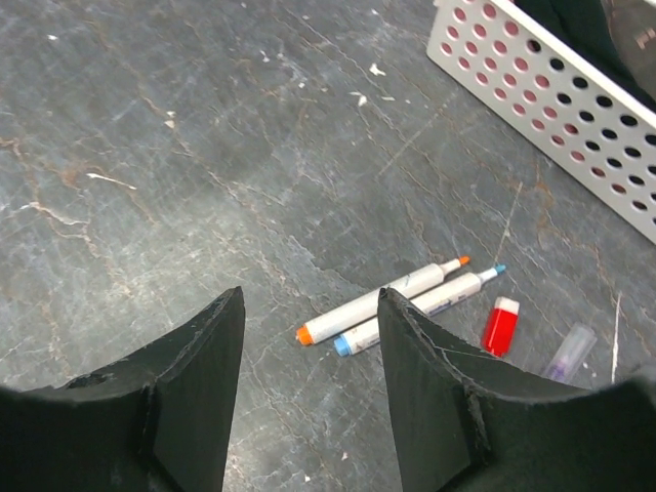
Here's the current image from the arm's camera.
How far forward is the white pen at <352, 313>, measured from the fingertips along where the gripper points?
5.2 centimeters
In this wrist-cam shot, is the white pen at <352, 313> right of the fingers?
yes
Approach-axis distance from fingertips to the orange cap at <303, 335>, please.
3.9 centimeters
